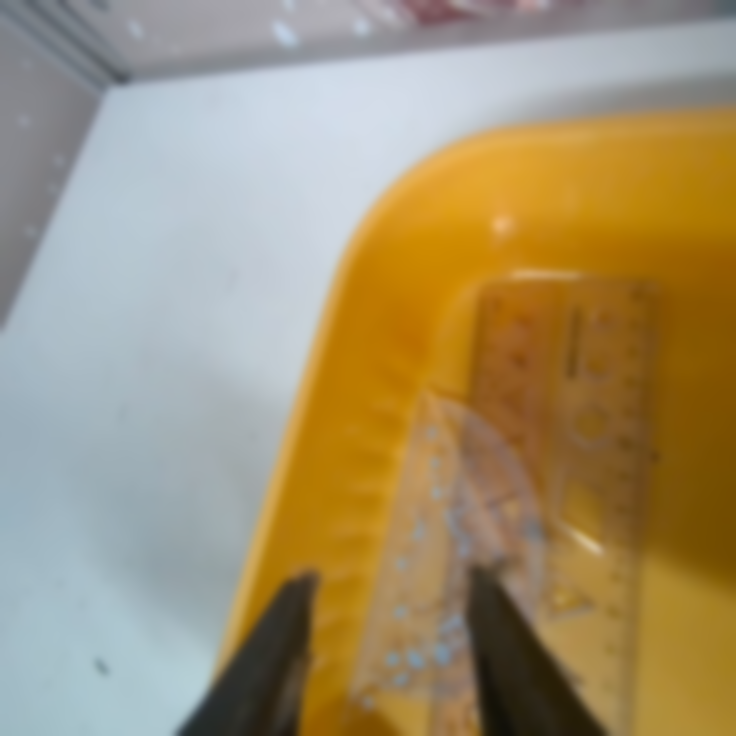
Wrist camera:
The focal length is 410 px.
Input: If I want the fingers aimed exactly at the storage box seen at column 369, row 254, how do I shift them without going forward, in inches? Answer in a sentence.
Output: Shift it 0 inches left and 2 inches up.
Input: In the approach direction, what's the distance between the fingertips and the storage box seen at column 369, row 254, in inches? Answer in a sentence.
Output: The storage box seen at column 369, row 254 is 3 inches ahead.
